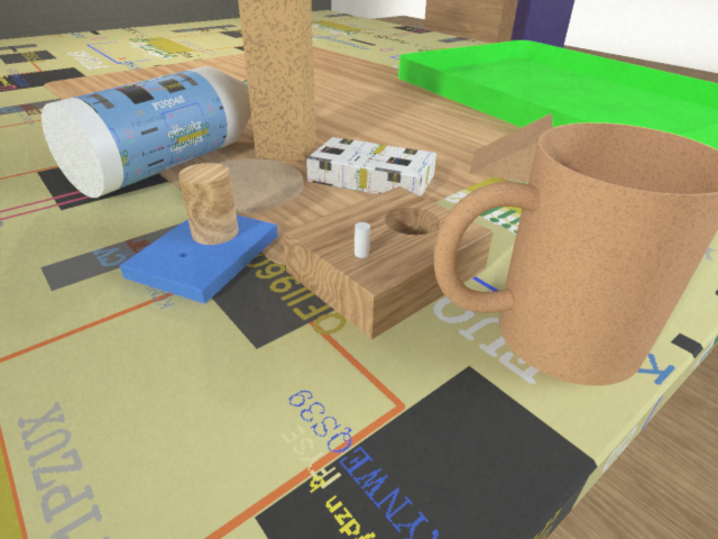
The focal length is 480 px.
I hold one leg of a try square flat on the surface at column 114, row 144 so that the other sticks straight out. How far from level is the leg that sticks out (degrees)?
16

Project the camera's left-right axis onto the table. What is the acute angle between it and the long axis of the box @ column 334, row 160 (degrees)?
21

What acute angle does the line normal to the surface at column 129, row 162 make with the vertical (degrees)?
80

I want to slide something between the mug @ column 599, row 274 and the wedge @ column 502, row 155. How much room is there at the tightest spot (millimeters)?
144

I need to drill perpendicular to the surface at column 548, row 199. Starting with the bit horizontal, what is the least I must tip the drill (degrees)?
0

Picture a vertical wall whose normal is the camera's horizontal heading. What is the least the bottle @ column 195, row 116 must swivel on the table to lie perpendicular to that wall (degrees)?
33

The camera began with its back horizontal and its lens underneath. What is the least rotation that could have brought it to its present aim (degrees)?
54

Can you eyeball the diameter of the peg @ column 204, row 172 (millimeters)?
28

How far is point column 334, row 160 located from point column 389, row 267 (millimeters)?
155

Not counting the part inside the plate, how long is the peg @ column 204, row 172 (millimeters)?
40

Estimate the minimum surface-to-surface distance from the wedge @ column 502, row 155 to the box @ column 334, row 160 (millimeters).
31

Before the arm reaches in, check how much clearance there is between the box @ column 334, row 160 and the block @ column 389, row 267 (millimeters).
32

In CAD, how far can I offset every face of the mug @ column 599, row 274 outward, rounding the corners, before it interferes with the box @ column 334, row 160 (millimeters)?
117

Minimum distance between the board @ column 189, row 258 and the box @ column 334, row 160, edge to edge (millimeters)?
81

